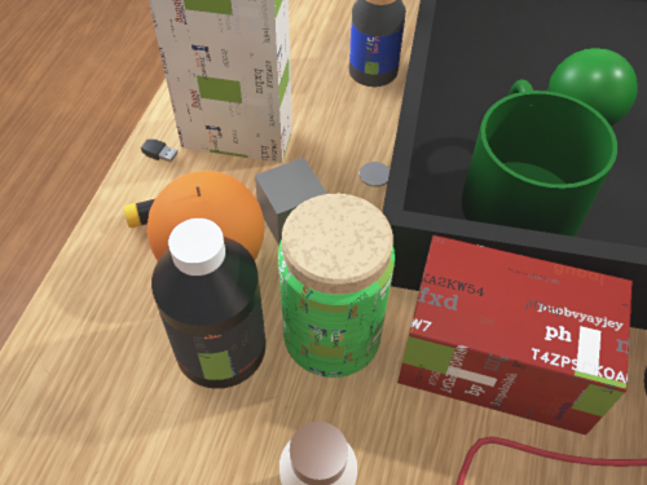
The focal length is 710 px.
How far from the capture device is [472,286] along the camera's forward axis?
441 mm

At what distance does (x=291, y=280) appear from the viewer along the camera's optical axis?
402mm

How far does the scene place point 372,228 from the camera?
0.402 metres

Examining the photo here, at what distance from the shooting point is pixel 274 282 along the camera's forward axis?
52.5 cm

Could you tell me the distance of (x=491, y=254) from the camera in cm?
45.5

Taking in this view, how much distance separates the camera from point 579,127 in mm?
532

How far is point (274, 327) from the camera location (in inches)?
19.82

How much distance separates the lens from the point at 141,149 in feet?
1.938

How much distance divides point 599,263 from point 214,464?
0.902 ft

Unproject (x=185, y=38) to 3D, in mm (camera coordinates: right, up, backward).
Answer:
(-99, 146, -499)

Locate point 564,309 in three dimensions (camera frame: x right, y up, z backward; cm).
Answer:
(14.4, -4.0, -43.2)

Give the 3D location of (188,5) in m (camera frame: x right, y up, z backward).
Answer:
(-0.092, 0.161, -0.476)

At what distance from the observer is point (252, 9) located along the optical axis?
46.9 centimetres
